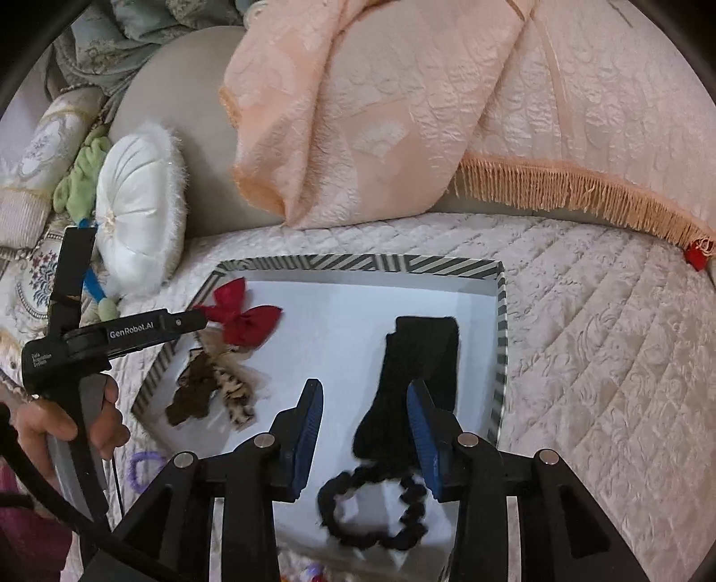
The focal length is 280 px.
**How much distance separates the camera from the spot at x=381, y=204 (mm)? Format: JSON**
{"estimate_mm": 310}

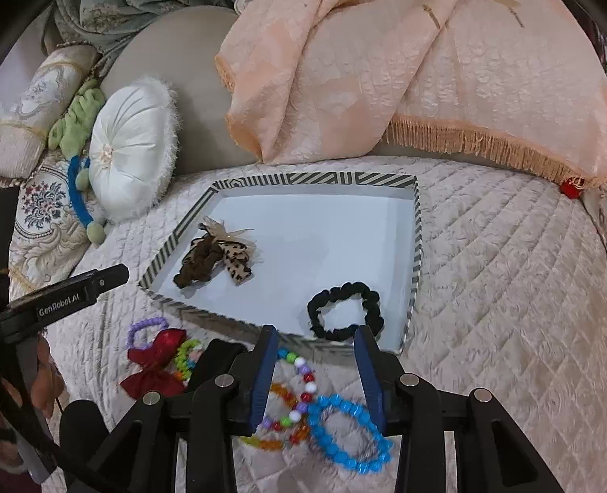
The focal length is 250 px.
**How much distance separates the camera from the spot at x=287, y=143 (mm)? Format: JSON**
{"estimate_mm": 451}

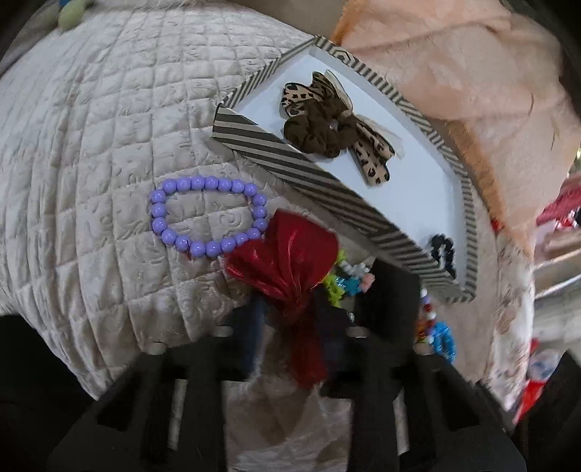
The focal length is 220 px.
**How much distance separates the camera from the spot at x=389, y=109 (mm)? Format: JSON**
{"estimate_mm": 264}

